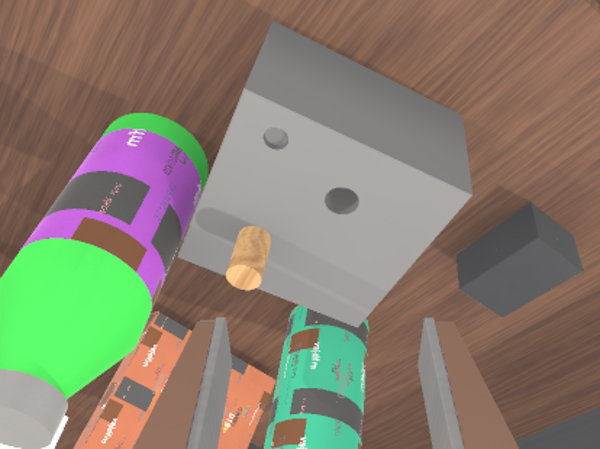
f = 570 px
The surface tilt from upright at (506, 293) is 90°.
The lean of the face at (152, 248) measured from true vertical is 0°.
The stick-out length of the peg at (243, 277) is 0.024 metres.
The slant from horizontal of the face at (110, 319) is 64°.
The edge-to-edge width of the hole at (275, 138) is 0.010 metres.
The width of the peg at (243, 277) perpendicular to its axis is 0.015 metres.
